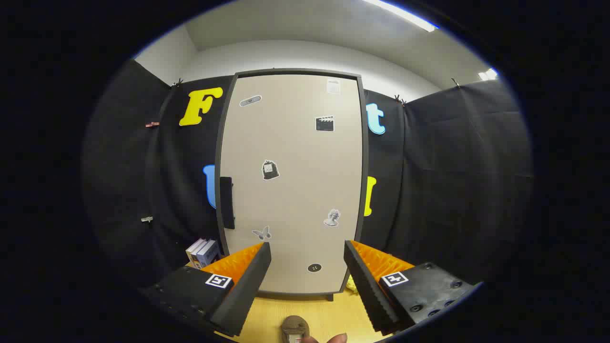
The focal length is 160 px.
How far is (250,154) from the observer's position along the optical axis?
35.4 centimetres

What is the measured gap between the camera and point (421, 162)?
702 mm

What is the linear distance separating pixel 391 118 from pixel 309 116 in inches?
34.41

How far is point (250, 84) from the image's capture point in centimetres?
33.7

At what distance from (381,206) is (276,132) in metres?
0.916

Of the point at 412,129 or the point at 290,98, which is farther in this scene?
the point at 412,129

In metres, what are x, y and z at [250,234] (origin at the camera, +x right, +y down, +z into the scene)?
(-0.155, 0.172, 0.367)

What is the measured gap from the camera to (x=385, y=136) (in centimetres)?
97.3

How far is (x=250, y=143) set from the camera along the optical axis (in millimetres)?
352

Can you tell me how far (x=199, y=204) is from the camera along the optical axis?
774 mm

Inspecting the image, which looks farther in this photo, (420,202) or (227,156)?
(420,202)

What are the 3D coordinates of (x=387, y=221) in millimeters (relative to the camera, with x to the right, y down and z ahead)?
(518, 332, 911)

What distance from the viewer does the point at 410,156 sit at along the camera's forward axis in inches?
31.12

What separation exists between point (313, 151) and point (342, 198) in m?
0.148

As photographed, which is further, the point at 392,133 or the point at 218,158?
the point at 392,133

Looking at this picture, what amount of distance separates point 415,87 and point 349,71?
765 millimetres

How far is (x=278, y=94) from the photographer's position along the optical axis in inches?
13.59

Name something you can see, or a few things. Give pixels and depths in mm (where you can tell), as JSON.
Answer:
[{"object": "dark handle", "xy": [227, 202], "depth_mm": 342}, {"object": "wooden floor", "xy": [329, 314]}, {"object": "brown shoe", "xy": [295, 328]}, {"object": "shoe cabinet", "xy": [291, 181], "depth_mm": 364}]
